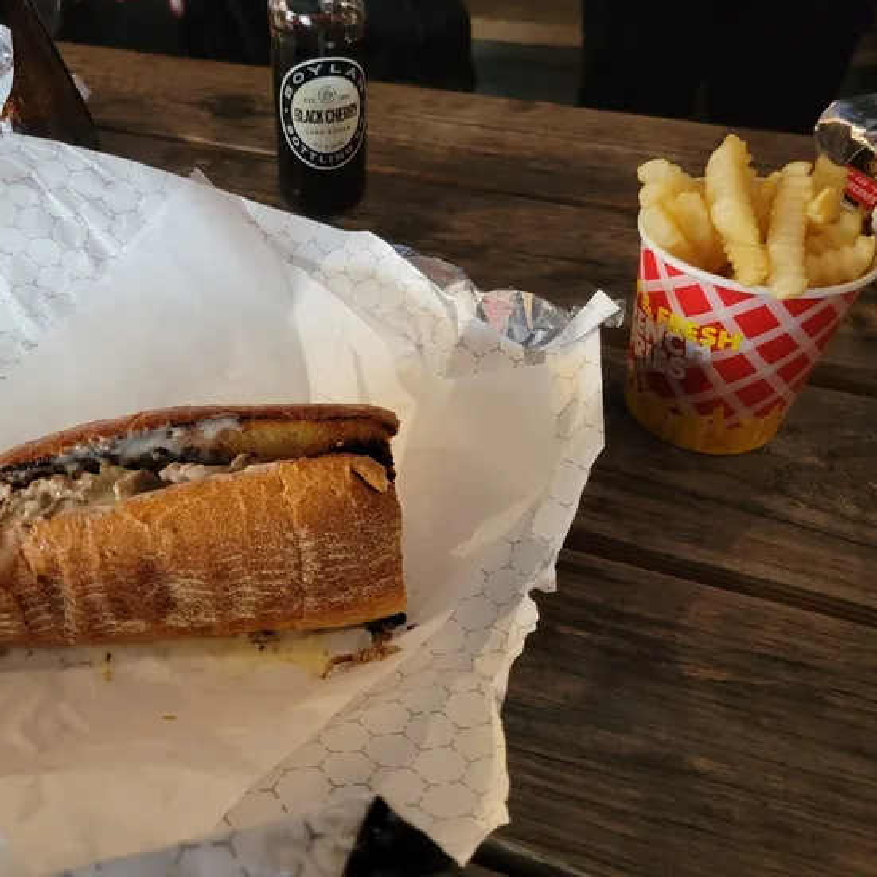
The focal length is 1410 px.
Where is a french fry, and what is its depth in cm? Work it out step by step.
Position in the image: (736, 210)
Endpoints: (724, 139), (750, 285)
Size in the image = √((750 − 724)² + (285 − 139)²) = 148 px
True size ≈ 5.2 cm
Depth = focal length × true size ÷ size in the image = 1410 × 5.2 ÷ 148 = 49.5 cm
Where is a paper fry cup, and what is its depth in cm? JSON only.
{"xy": [723, 352], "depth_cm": 51.9}
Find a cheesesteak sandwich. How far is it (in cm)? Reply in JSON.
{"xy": [99, 535], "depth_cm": 45.8}
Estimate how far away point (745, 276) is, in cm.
48.5
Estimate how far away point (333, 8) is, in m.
0.650
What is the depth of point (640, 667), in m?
0.475
